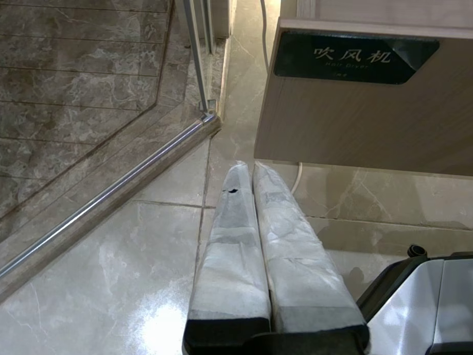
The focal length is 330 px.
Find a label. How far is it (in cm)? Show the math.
Pixel: (349, 55)
Edge pixels: (276, 53), (424, 63)
Size in the image = √((424 − 276)² + (63 − 53)²) = 148 px
Physical size ≈ 9.9 cm
Depth = focal length × physical size / size in the image = 330 × 9.9 / 148 = 22.1 cm
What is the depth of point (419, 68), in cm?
22.7
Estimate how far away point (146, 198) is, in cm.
64.6
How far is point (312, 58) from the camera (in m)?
0.23
